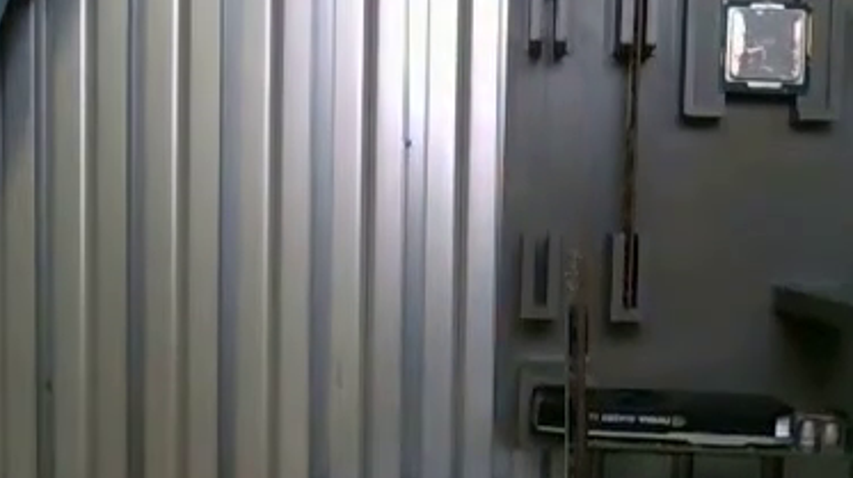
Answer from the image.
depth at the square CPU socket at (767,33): 36 cm
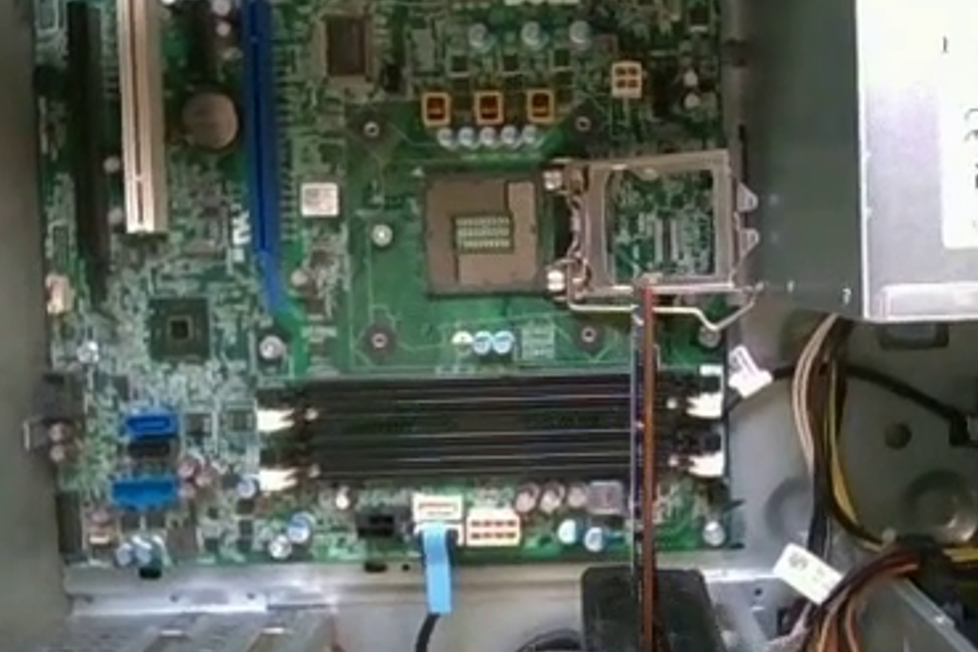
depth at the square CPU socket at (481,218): 38 cm
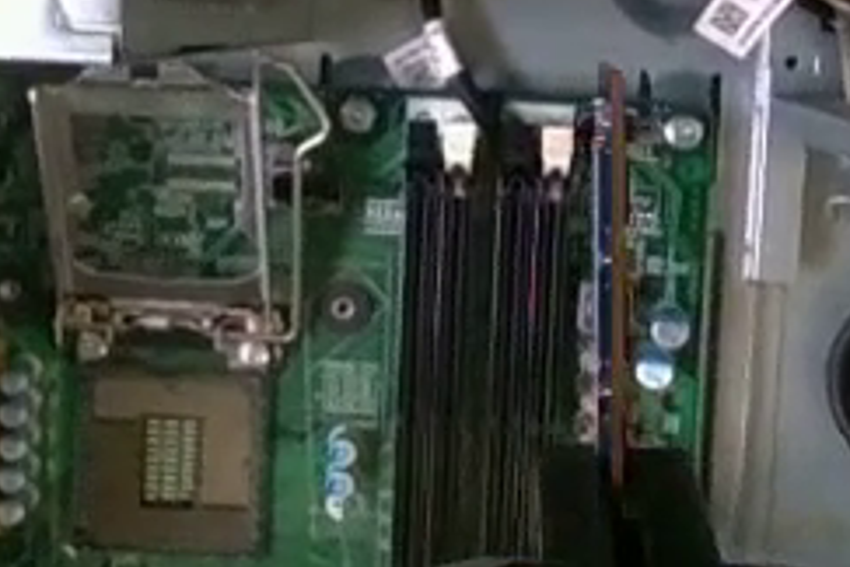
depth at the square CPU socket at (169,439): 31 cm
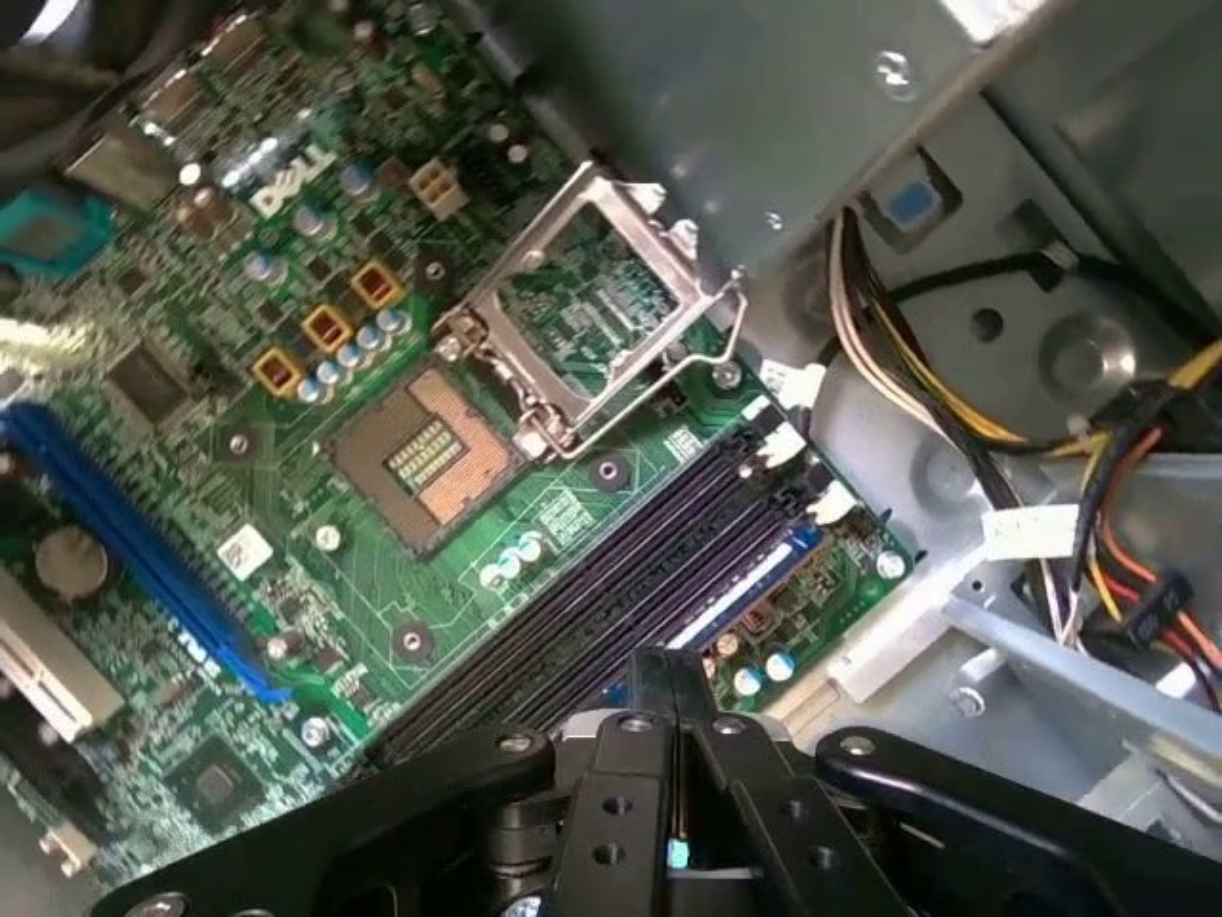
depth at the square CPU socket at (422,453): 22 cm
